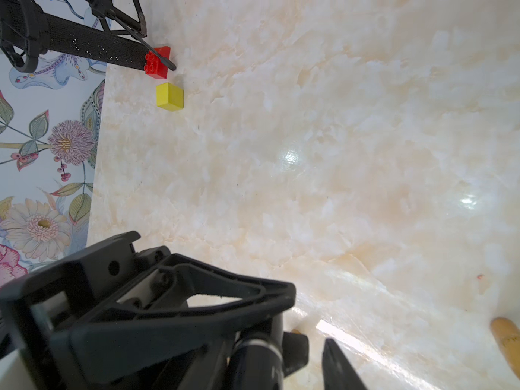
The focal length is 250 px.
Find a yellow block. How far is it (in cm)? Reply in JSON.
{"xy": [168, 94], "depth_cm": 38.0}
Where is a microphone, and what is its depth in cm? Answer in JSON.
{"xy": [7, 22], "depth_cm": 27.5}
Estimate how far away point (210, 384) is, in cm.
7.2
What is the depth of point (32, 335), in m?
0.088
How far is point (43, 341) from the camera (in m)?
0.090
